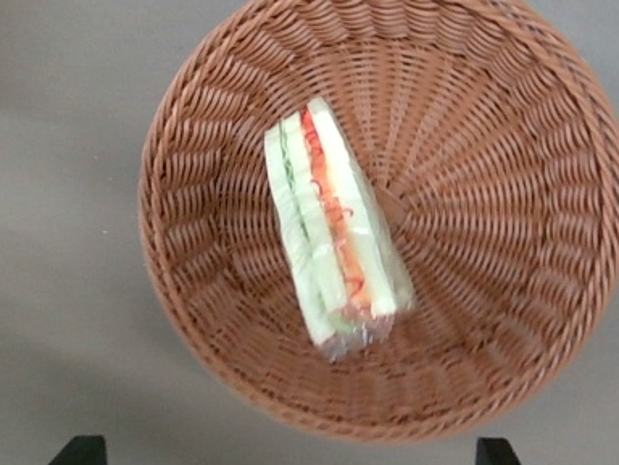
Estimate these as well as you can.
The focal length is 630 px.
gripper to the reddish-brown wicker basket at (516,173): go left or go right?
Right.
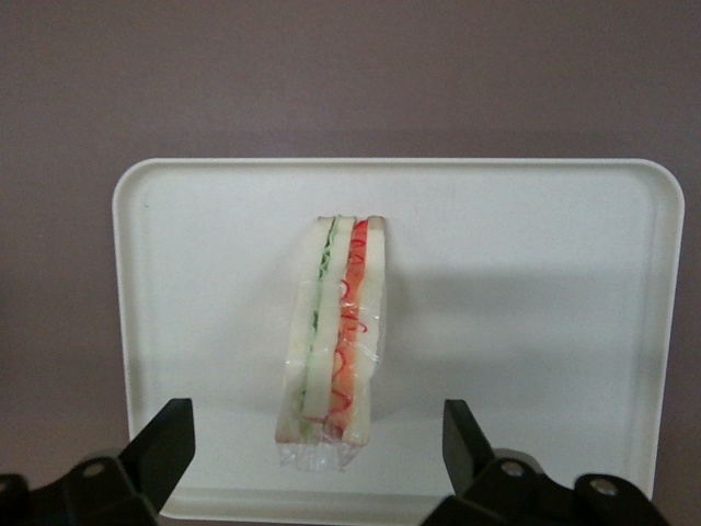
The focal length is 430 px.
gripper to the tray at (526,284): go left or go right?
Right.
